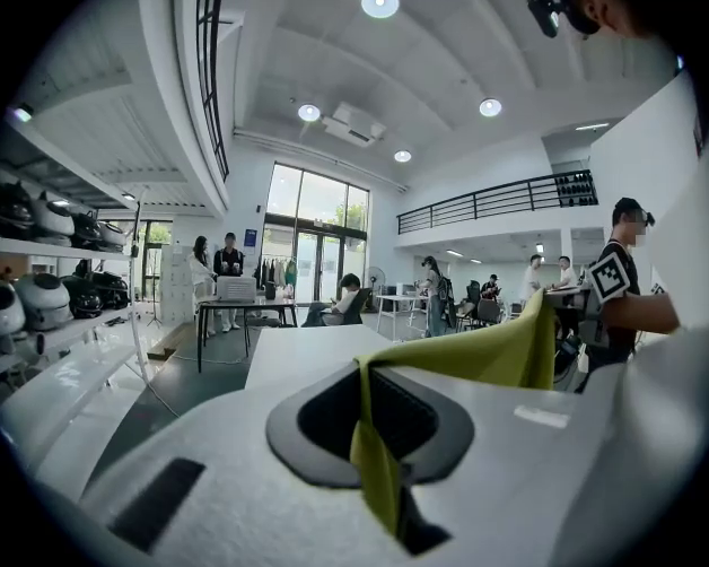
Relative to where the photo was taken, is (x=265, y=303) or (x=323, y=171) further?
(x=323, y=171)

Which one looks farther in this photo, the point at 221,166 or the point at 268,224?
the point at 268,224

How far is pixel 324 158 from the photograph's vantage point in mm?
4303

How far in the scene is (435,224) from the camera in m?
4.866

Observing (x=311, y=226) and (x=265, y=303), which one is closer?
(x=265, y=303)

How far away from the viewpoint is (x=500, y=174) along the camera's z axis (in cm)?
304.4

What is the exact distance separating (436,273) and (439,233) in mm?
2788

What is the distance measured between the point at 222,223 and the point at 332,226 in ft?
10.103

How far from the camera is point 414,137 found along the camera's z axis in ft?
13.421

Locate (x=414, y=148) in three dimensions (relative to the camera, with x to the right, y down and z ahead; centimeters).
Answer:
(198.0, -444.4, 453.9)

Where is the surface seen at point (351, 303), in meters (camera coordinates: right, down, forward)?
(-0.032, 0.225, 1.932)

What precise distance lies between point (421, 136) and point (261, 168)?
4810 millimetres

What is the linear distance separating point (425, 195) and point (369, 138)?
8.811ft

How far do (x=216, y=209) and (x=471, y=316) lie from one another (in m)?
5.726

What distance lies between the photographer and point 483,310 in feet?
8.870

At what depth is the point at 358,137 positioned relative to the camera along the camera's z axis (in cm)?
344.3

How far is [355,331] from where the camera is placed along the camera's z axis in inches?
42.50

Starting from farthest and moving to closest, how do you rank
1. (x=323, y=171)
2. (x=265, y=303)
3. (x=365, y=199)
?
(x=365, y=199), (x=323, y=171), (x=265, y=303)

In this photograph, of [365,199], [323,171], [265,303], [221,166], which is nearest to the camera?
[265,303]

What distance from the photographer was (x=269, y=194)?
414.4 centimetres

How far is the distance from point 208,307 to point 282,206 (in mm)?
3868

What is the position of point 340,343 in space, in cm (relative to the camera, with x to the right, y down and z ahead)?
(-7.5, 32.0, 87.7)

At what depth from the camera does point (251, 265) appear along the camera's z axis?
3951 mm
